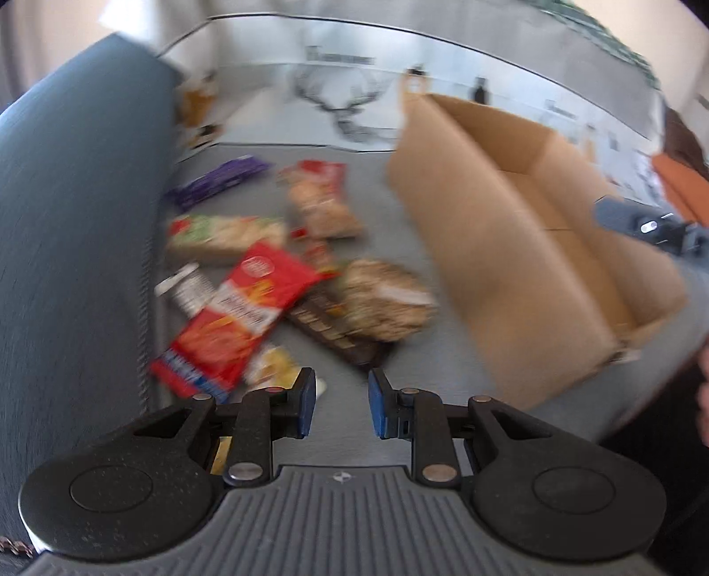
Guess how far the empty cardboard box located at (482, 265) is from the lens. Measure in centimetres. The camera is 28.0 cm from the empty cardboard box located at (482, 265).
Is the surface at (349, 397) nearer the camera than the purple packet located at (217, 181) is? Yes
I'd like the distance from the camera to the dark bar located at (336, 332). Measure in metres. 0.255 m from the camera.
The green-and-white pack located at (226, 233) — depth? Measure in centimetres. 27.7 cm from the camera.
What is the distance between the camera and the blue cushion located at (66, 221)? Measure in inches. 4.8 in or so.
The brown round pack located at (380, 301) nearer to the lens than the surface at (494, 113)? Yes
